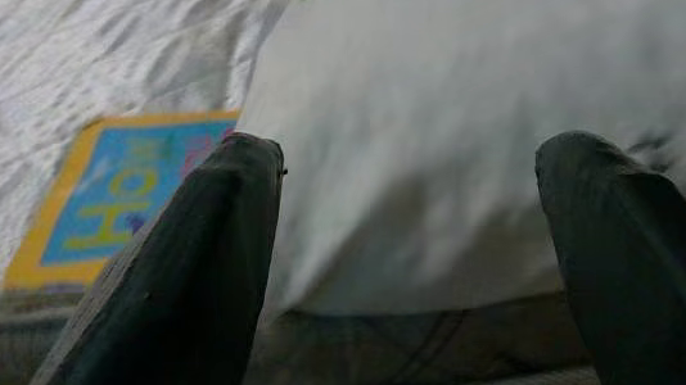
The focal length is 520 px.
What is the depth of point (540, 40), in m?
0.225
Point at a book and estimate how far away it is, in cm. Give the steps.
Pixel: (118, 194)
Edges: (11, 297), (169, 114)
Apparent span = sqrt((169 - 11)^2 + (297 - 114)^2) = 242 px
Real span ≈ 17.5 cm
Depth = focal length * real span / apparent span = 520 * 17.5 / 242 = 37.6 cm
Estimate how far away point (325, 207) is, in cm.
23.0
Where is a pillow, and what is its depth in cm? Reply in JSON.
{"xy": [510, 59], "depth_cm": 22.5}
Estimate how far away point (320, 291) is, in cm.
23.8
